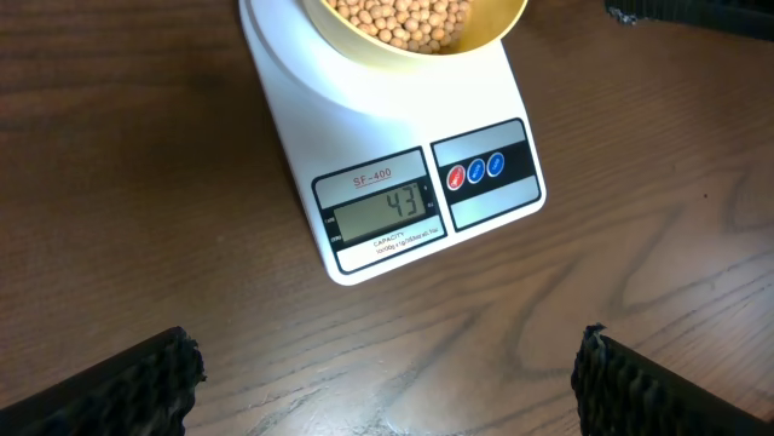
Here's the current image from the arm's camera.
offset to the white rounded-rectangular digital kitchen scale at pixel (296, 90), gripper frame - 0.05 metres left, then 0.04 metres up, then 0.15 metres forward
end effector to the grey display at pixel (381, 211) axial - 0.13 metres
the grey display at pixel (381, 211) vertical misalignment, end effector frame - 0.02 metres down
